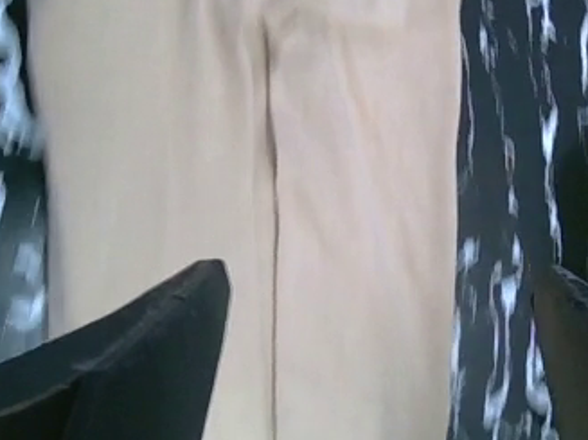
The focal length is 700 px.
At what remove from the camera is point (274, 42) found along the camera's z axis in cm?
34.1

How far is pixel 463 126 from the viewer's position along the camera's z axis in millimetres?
410

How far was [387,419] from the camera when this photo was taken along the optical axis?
0.415m

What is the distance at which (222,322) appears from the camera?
0.149 meters

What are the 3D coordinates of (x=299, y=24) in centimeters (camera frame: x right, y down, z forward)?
(0.3, -9.7, 34.5)

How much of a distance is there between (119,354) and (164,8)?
0.245m

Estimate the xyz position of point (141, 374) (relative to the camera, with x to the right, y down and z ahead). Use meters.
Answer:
(-0.021, 0.022, 0.104)

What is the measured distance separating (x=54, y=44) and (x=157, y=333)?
21.8 centimetres

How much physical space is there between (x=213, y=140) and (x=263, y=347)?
0.110m

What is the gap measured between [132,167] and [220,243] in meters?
0.056

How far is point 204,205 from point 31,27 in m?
0.104

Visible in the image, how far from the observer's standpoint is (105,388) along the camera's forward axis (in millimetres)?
92

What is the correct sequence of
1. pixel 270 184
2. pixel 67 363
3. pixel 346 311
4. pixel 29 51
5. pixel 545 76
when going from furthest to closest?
1. pixel 545 76
2. pixel 346 311
3. pixel 270 184
4. pixel 29 51
5. pixel 67 363

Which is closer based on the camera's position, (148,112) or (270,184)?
(148,112)

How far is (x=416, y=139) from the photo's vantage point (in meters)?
0.389

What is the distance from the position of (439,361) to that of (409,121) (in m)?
0.151

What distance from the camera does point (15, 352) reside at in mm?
315

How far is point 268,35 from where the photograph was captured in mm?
339

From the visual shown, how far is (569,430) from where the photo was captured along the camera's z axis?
0.122 meters

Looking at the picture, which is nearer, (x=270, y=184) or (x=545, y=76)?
(x=270, y=184)

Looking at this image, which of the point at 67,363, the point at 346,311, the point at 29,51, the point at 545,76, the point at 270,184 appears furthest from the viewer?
the point at 545,76

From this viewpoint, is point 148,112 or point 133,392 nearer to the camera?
point 133,392

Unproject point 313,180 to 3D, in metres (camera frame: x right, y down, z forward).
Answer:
(0.011, -0.020, 0.363)
